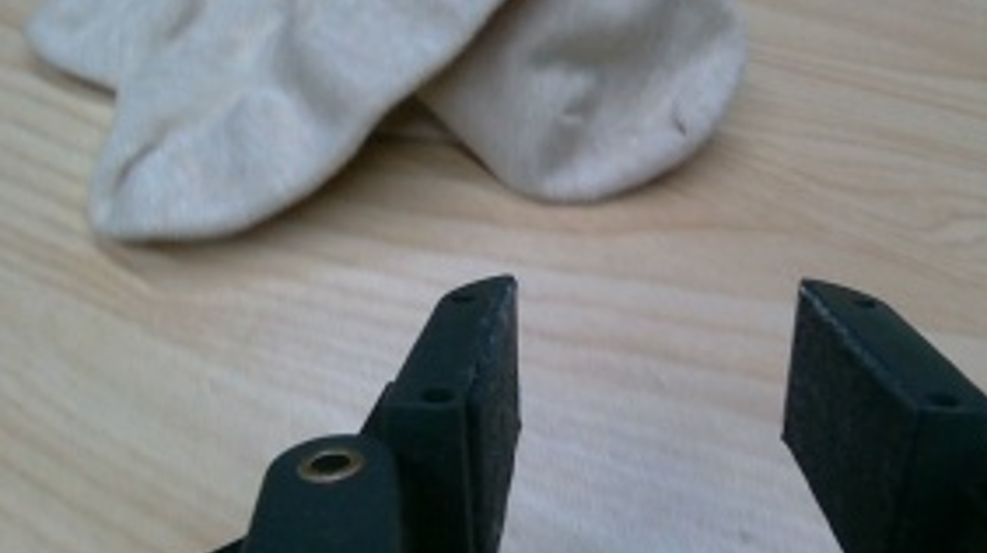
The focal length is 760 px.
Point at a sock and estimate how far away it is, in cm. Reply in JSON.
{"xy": [379, 61], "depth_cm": 16.0}
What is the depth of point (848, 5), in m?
0.256
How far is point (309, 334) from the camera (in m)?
0.156
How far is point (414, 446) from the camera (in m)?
0.073
